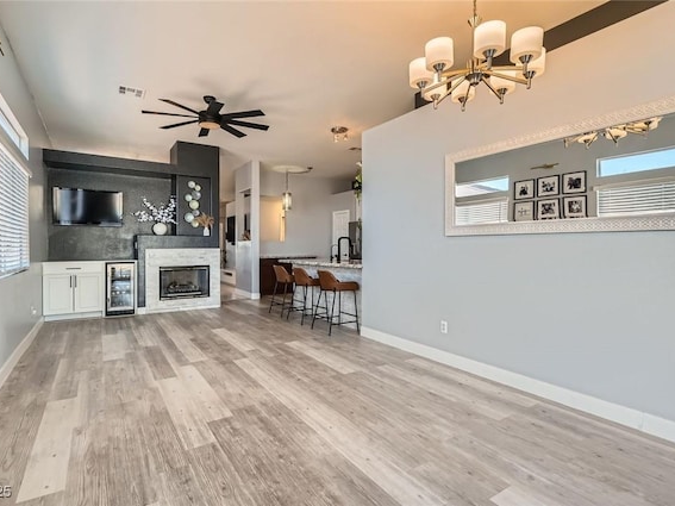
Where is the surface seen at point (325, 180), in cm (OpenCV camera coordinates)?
(-34, -200, 992)

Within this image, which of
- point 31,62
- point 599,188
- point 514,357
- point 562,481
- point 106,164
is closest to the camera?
point 562,481

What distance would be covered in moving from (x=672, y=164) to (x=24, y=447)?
4249 millimetres

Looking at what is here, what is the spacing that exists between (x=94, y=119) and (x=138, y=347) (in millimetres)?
3671

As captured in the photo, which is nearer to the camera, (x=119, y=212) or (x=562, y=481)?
(x=562, y=481)

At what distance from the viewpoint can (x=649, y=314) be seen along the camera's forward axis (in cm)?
239

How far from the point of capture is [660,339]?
235 cm

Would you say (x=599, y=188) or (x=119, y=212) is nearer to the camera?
(x=599, y=188)

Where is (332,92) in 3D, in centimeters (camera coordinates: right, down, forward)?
(-7, -202, 452)

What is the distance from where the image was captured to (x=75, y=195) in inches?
238

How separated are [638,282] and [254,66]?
3887 millimetres

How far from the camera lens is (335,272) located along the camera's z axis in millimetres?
5588

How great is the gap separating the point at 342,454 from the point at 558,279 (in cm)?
206

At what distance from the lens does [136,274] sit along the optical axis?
6.17 m

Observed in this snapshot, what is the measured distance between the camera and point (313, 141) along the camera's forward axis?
6.55 metres

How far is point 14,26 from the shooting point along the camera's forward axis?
10.2ft

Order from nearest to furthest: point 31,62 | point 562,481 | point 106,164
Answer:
point 562,481 < point 31,62 < point 106,164

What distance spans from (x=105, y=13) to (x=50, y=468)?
3.37m

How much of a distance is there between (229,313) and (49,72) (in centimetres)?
411

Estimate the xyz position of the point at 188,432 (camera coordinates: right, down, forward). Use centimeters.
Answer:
(-94, 113, 224)

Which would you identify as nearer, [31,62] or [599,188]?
[599,188]

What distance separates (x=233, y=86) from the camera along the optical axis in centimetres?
432

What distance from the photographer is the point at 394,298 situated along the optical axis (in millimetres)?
4265
